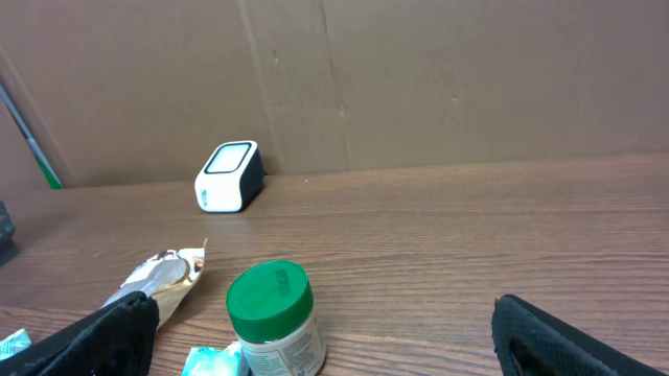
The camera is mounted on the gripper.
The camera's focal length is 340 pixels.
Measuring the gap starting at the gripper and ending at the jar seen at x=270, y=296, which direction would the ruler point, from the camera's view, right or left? left
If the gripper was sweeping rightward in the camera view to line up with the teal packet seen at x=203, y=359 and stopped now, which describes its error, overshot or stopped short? overshot
